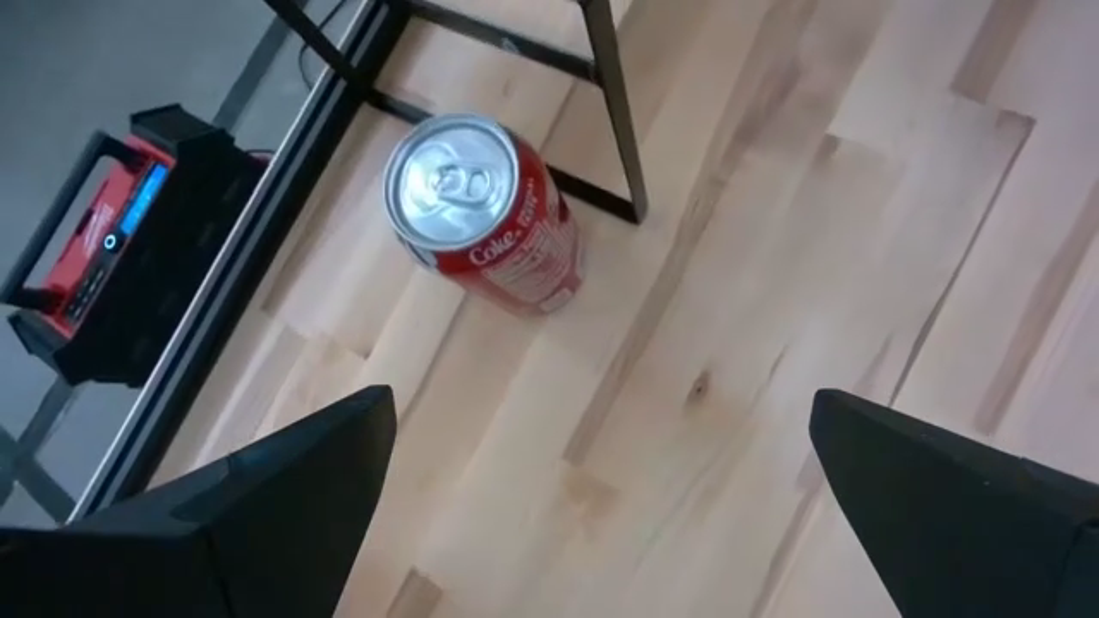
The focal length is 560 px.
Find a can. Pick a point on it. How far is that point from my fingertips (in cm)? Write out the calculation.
Where the fingertips would meet: at (606, 412), depth ~ 11.0 cm
Can: at (483, 220), depth ~ 20.2 cm
Forward = object depth - fingertip depth = 20.2 - 11.0 = 9.2 cm
Right of the fingertips ~ -3.6 cm
Down from the fingertips ~ -5.3 cm
Total distance = sqrt(forward**2 + right**2 + down**2) = sqrt(9.2**2 + (-3.6)**2 + (-5.3)**2) = 11.2 cm
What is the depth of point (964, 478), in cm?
7.2
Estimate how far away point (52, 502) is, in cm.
145.4
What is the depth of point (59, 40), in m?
1.751
